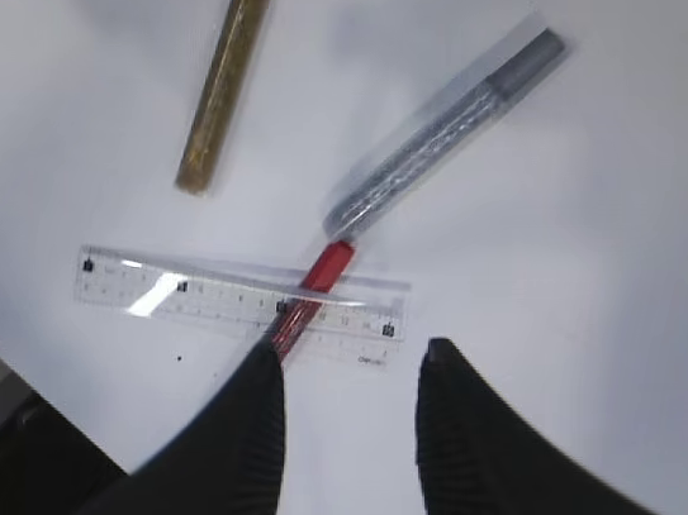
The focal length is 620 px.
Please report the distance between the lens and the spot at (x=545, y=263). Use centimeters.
27.6 centimeters
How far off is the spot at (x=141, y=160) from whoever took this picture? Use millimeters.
295 millimeters
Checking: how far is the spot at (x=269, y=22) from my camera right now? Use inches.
10.8 inches
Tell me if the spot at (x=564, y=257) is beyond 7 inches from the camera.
Yes
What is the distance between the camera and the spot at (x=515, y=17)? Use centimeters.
25.9 centimeters
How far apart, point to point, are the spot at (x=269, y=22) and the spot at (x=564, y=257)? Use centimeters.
16.8 centimeters
